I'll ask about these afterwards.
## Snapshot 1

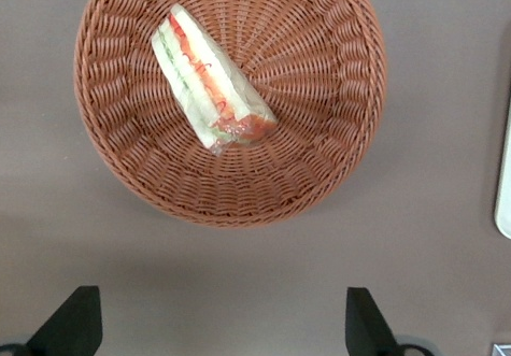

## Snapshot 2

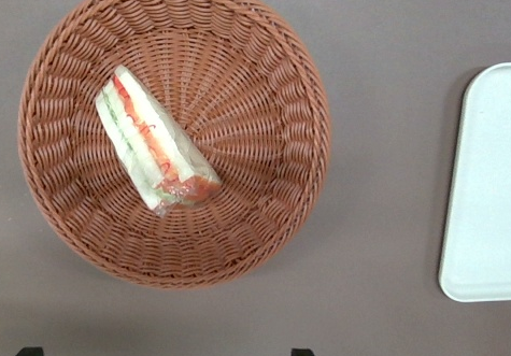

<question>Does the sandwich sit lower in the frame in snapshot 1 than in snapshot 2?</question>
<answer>no</answer>
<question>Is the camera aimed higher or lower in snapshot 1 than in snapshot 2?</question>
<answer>lower</answer>
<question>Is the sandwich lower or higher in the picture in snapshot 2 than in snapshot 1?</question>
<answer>lower</answer>
